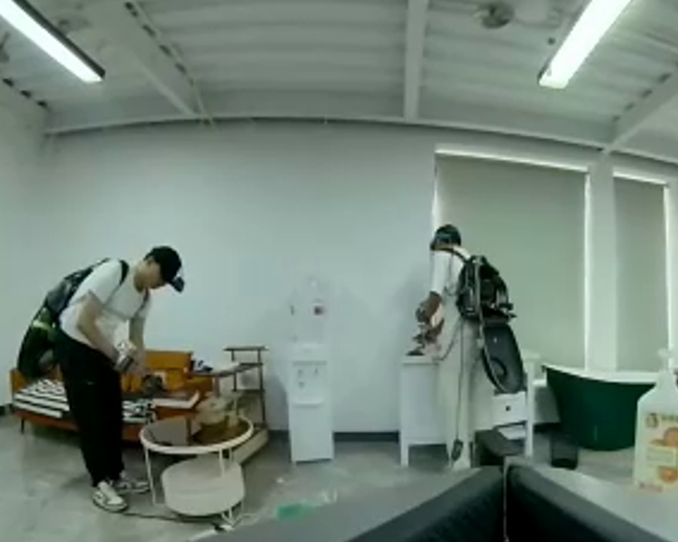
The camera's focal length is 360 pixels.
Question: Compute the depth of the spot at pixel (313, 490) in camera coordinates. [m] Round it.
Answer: 2.3 m

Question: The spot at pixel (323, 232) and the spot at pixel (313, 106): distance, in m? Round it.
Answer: 1.1 m

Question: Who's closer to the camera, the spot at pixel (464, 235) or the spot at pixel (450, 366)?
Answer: the spot at pixel (450, 366)

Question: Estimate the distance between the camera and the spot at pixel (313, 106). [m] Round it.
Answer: 3.2 m

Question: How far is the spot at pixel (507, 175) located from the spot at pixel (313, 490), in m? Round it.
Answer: 3.1 m

